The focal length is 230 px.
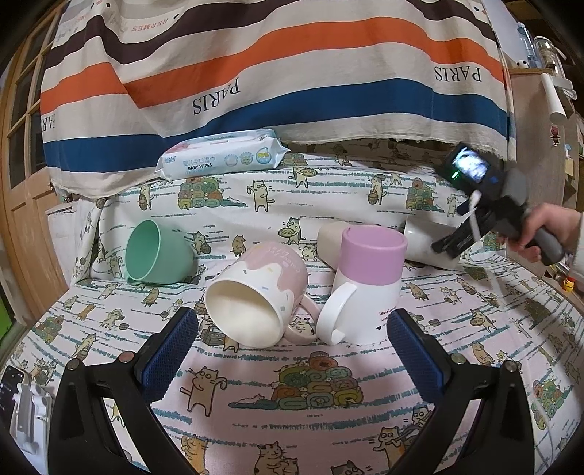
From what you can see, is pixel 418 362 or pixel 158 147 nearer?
pixel 418 362

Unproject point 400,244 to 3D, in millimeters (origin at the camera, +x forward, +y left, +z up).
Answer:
(180, -96, 0)

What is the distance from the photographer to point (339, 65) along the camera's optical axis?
0.970 ft

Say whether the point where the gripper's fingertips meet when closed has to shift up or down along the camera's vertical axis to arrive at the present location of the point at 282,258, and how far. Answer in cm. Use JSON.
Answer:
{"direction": "up", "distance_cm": 2.0}

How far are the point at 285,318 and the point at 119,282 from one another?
31.4 cm

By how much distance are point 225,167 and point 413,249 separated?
33.2cm

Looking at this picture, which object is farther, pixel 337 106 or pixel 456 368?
pixel 337 106

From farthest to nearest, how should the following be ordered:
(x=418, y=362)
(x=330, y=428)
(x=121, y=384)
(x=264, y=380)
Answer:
(x=264, y=380)
(x=330, y=428)
(x=418, y=362)
(x=121, y=384)

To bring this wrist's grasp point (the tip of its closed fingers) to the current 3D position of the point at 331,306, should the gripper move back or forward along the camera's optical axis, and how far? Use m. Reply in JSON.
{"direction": "forward", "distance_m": 0.055}

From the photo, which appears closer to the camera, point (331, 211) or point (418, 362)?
point (418, 362)

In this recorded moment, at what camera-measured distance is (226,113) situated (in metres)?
0.370

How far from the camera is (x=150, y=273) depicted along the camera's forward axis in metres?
0.259

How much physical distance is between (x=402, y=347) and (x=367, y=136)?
14.58 inches

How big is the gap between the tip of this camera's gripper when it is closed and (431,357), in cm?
8.6

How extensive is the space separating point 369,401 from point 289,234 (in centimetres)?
27.9

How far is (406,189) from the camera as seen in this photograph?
1.188ft

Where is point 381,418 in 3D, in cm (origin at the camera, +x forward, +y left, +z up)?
(12.6, -7.1, -13.6)

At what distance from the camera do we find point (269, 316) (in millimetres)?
215

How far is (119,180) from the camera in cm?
29.8

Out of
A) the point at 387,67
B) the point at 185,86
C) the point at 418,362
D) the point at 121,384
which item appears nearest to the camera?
the point at 121,384

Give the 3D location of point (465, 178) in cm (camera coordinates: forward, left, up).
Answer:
(19.9, -20.7, 7.8)

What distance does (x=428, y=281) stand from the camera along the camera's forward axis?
0.305 m

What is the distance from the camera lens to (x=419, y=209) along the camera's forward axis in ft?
1.238

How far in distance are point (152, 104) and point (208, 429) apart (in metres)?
0.479

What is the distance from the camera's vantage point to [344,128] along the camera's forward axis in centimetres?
36.3

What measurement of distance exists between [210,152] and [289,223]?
17.2 centimetres

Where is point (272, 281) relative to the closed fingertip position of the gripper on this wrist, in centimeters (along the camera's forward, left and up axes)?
(5.8, 1.6, 0.3)
